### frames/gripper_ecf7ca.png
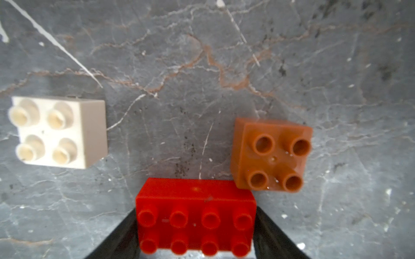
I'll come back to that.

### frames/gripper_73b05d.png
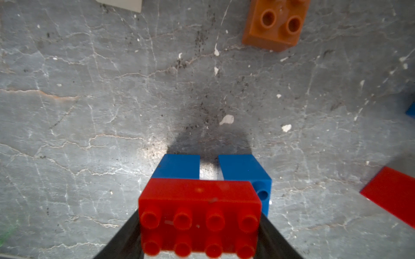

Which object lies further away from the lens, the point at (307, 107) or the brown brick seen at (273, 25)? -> Measured from the camera, the farther of the point at (307, 107) and the brown brick seen at (273, 25) is the point at (307, 107).
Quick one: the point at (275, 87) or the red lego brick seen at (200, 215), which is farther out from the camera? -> Comparing the point at (275, 87) and the red lego brick seen at (200, 215), the more distant object is the point at (275, 87).
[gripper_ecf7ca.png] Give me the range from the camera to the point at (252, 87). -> The range from the camera to the point at (252, 87) is 8.1 cm.
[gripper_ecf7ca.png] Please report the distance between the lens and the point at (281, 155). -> Looking through the camera, the point at (281, 155) is about 6.9 cm away.
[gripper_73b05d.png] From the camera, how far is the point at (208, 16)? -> The point at (208, 16) sits 10.6 cm from the camera.
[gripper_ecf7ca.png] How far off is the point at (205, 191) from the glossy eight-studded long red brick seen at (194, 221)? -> Measured in 3D, the distance from the glossy eight-studded long red brick seen at (194, 221) to the point at (205, 191) is 1.5 cm.
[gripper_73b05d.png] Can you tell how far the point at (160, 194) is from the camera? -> The picture puts the point at (160, 194) at a depth of 7.9 cm.
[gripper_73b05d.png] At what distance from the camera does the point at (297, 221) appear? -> The estimated depth of the point at (297, 221) from the camera is 14.9 cm.
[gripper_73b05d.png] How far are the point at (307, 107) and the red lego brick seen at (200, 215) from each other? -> Taking depth into account, the point at (307, 107) and the red lego brick seen at (200, 215) are 11.7 cm apart.
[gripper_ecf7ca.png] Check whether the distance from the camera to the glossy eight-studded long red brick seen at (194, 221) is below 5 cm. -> no
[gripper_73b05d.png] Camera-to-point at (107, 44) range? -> The z-distance from the camera to the point at (107, 44) is 11.2 cm.
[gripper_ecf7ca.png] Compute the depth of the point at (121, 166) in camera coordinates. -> The depth of the point at (121, 166) is 9.3 cm.
